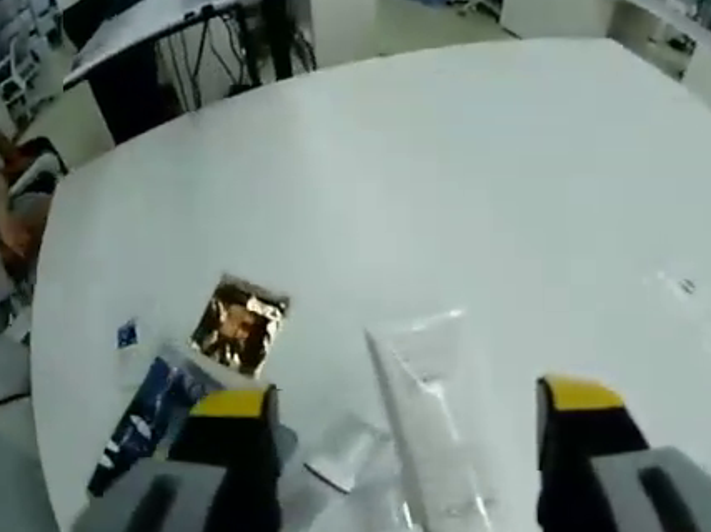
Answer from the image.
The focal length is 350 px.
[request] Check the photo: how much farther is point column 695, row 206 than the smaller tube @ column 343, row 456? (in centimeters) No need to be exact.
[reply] 9 centimetres.
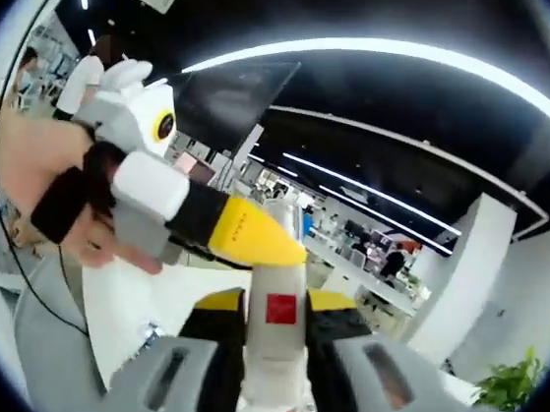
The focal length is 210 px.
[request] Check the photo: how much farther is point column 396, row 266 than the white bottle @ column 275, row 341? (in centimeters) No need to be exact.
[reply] 336 centimetres.
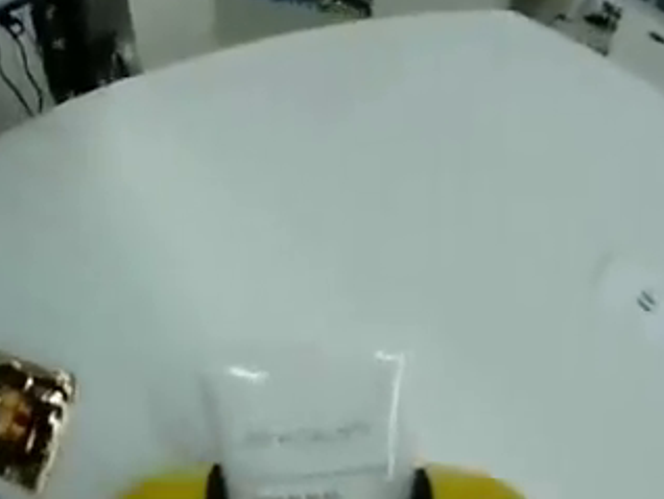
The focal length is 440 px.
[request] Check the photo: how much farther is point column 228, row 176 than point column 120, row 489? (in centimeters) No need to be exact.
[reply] 15 centimetres.
